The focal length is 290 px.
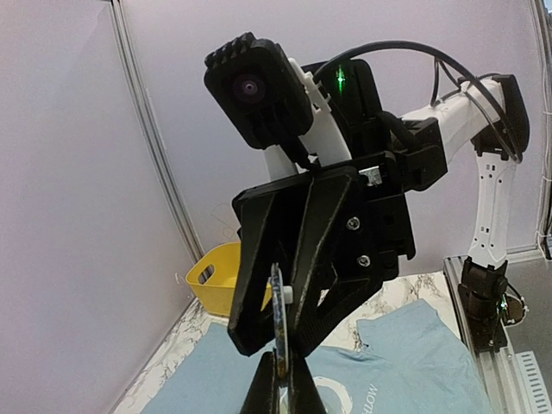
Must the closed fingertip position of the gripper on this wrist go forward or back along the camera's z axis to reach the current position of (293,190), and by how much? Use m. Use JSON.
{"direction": "forward", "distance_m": 0.061}

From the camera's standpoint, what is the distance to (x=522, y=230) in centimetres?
57.4

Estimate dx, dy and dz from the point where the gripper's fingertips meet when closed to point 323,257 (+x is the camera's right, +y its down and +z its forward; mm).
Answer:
(15, -36, 19)

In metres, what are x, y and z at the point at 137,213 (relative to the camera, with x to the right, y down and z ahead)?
(-0.380, 0.001, 0.707)

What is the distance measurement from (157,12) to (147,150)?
15.69 inches

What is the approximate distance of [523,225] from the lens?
0.568 m

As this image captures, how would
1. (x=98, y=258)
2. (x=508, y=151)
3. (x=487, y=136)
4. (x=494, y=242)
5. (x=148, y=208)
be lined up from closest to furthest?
(x=508, y=151), (x=487, y=136), (x=494, y=242), (x=98, y=258), (x=148, y=208)

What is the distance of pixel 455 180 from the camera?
0.595 meters

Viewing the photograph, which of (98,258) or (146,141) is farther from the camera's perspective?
(146,141)

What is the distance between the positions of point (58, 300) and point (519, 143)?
847mm

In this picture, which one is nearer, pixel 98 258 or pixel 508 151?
pixel 508 151

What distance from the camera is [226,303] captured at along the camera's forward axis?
68.5 centimetres

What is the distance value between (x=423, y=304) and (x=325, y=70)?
1.838ft

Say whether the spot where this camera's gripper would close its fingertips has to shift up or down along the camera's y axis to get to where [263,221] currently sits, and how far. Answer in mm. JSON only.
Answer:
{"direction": "up", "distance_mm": 49}

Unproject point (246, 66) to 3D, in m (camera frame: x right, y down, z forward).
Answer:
(-0.015, -0.064, 0.116)

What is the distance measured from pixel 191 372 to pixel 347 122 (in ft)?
1.998

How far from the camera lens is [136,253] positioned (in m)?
0.685

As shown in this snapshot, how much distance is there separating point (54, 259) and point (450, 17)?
0.962m

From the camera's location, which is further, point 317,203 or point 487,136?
point 487,136

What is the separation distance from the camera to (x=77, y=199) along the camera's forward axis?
537mm

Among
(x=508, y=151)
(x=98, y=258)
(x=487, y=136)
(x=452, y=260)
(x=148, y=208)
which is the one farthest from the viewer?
(x=148, y=208)

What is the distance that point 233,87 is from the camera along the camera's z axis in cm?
12.4

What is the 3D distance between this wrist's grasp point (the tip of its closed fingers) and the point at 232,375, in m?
0.533

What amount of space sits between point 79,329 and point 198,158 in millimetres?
534

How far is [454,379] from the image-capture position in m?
0.375

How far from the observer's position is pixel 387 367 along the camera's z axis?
0.453m

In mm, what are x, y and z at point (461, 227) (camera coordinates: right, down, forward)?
(456, 36, 638)
